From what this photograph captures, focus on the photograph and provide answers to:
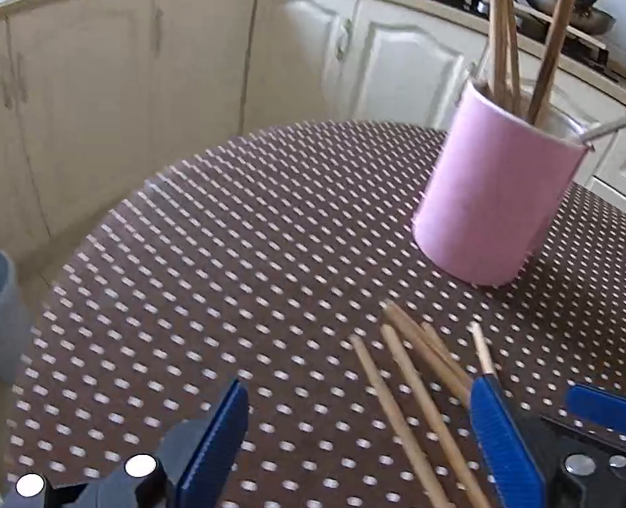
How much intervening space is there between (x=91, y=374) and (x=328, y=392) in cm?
11.3

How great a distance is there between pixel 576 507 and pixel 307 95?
4.657ft

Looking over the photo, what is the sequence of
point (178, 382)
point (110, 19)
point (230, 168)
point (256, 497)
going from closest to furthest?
1. point (256, 497)
2. point (178, 382)
3. point (230, 168)
4. point (110, 19)

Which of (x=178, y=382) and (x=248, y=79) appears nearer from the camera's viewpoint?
(x=178, y=382)

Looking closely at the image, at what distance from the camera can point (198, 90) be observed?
1282 mm

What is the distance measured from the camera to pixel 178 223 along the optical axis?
24.8cm

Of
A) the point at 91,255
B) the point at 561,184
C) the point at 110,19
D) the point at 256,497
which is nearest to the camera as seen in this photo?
the point at 256,497

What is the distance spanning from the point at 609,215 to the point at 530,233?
9.26 inches

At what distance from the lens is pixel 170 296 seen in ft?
0.681

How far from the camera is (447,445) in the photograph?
16.1 centimetres

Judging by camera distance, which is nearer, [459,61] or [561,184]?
[561,184]

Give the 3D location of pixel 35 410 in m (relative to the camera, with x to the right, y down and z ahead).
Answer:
(-0.130, 0.068, 0.146)

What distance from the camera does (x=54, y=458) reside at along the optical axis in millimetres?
133

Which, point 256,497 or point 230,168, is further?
point 230,168

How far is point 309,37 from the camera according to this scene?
121.0cm

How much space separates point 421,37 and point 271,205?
3.231 ft

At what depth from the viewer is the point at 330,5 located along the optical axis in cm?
110.7

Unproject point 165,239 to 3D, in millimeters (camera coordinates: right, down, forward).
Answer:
(-89, -10, 237)

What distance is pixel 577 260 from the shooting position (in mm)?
287

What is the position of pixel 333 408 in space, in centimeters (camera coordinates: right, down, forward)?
(0.8, 6.9, 17.4)

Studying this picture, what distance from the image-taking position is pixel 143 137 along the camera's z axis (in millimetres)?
1193

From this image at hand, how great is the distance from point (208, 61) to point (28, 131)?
64.3cm

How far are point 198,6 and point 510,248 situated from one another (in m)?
1.227
